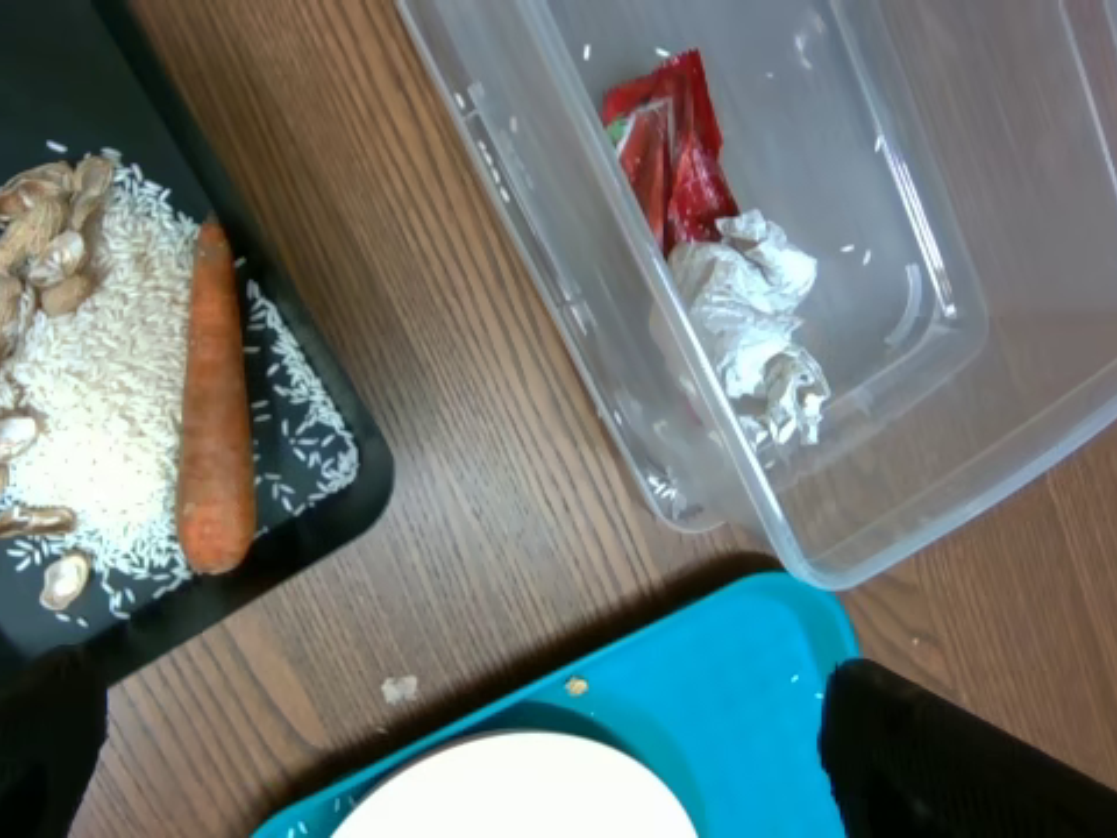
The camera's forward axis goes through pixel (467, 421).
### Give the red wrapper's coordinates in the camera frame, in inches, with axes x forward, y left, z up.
(11.4, -3.1, 4.1)

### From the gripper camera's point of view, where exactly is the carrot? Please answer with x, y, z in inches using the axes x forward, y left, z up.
(10.6, 3.7, 0.3)

